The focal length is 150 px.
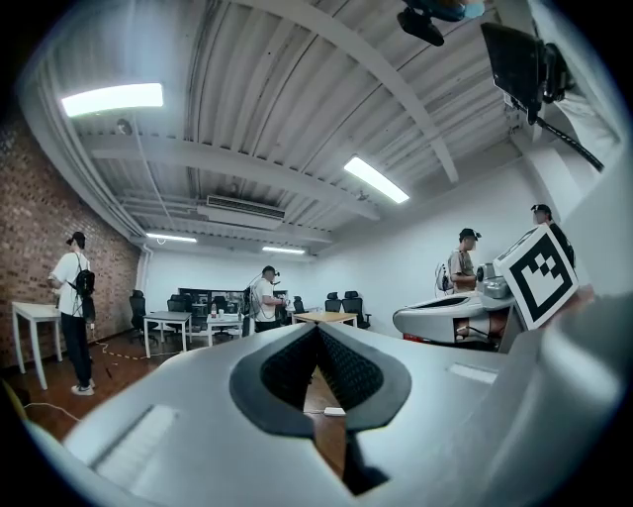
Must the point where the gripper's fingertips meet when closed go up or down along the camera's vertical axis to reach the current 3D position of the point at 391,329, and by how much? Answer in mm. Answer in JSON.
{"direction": "down", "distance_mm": 1626}

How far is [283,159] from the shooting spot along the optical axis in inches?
74.33

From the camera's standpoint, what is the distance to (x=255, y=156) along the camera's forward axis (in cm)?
175.9

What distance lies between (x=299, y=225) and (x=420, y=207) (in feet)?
9.475

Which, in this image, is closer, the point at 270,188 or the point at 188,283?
the point at 270,188

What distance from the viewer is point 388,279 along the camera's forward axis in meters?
3.026

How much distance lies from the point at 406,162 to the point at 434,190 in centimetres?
82.7

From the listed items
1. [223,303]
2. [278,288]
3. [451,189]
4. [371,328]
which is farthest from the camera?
[278,288]

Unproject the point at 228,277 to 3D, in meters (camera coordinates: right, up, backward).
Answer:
(-2.795, -0.850, -4.314)

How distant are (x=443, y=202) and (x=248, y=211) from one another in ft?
11.366

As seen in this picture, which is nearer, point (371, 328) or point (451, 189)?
point (451, 189)

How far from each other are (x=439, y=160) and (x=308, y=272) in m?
5.195

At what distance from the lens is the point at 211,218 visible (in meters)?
2.512

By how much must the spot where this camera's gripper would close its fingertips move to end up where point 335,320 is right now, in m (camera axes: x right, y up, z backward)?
(0.312, -1.124, -2.280)

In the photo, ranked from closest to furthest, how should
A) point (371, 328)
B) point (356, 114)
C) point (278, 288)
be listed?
point (356, 114)
point (371, 328)
point (278, 288)

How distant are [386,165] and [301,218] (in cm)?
221.1

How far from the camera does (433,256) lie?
2270mm

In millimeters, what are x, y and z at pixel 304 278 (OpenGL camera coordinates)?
(-494, -1070, -5686)

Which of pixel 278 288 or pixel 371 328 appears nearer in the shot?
pixel 371 328

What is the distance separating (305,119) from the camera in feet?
4.395

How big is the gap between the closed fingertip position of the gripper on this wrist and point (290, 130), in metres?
2.019

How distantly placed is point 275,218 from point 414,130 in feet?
8.677

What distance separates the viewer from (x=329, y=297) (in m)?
3.631

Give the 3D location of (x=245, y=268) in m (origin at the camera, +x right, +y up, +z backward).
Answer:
(-2.360, -0.591, -4.663)

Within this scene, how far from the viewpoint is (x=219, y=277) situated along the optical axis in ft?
13.606

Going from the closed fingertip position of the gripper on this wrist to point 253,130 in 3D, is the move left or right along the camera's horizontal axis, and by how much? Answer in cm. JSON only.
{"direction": "left", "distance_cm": 75.1}

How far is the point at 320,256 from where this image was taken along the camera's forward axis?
511.3cm
